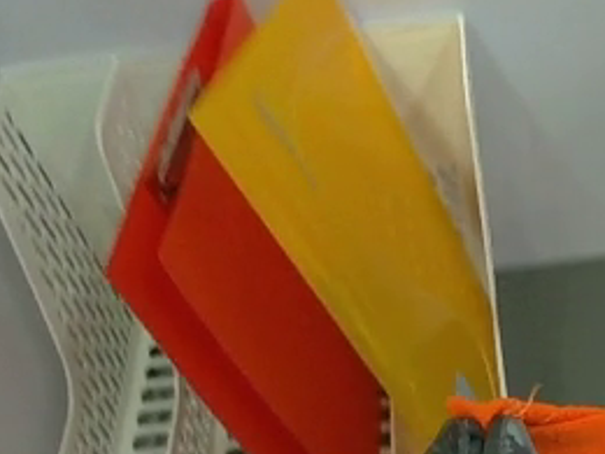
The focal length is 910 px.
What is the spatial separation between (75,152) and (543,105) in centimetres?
35.3

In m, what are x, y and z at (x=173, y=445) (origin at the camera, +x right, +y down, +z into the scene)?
(-0.100, 0.173, 0.731)

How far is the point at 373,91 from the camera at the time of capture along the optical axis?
2.058 feet

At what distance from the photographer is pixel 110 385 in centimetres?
77.1

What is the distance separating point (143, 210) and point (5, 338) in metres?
0.244

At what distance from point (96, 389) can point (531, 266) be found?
1.268 feet

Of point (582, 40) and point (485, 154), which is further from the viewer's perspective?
point (485, 154)

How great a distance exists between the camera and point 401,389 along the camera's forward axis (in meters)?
0.483

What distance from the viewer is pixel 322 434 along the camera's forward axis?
1.961 ft

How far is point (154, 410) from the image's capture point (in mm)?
775

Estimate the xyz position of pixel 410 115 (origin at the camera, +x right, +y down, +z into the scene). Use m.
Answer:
(0.082, -0.083, 0.689)

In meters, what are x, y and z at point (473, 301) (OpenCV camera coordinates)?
(0.122, 0.053, 0.643)

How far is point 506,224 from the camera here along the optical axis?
2.563 feet

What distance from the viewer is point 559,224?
0.779 metres

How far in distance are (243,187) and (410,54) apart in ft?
0.871

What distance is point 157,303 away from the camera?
485 millimetres

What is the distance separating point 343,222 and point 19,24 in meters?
0.304

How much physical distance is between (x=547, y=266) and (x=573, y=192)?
8.9cm

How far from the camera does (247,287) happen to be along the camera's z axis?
530 millimetres
